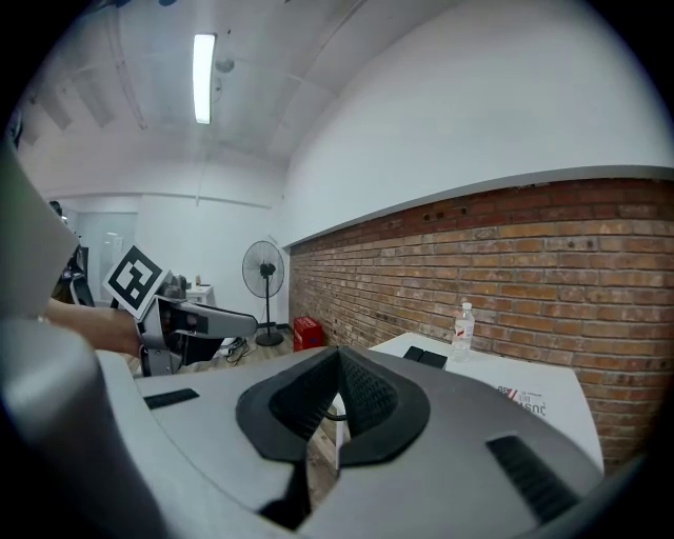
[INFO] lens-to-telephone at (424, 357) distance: 40 centimetres
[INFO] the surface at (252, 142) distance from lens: 222 centimetres
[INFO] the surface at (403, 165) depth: 72 centimetres
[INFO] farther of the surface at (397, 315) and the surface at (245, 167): the surface at (245, 167)
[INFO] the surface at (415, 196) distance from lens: 67 centimetres
